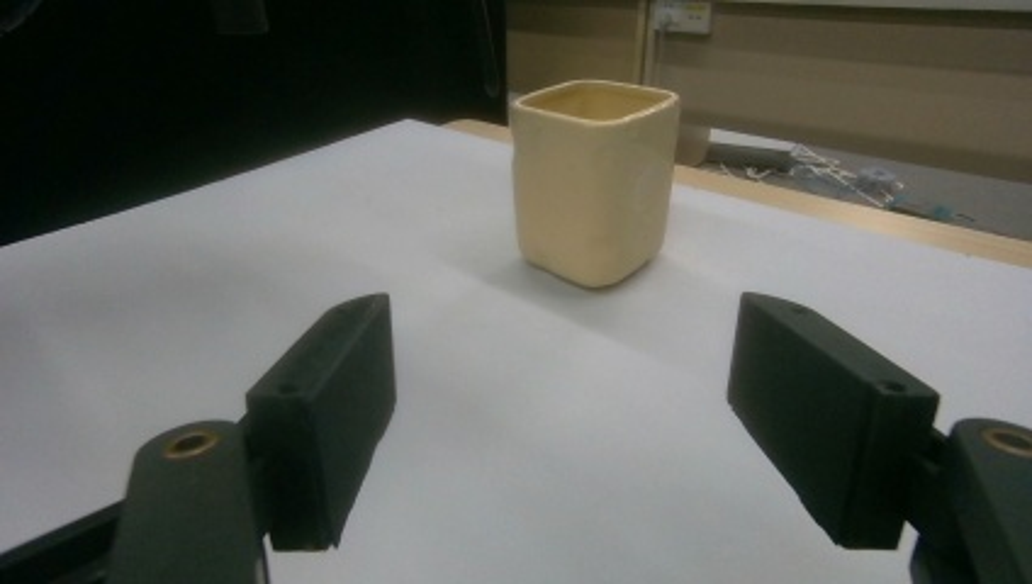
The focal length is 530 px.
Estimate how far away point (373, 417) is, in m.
0.088
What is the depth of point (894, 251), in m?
0.362
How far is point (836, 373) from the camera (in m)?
0.074
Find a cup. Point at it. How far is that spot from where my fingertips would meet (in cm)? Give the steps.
Where the fingertips would meet: pixel (556, 323), depth ≈ 11.2 cm
Cup: pixel (595, 181), depth ≈ 29.4 cm
Ahead = object depth - fingertip depth = 29.4 - 11.2 = 18.2 cm
Right of the fingertips ≈ 3.6 cm
Down from the fingertips ≈ -6.8 cm
Total distance = sqrt(ahead^2 + right^2 + down^2) = sqrt(18.2^2 + 3.6^2 + (-6.8)^2) = 19.8 cm
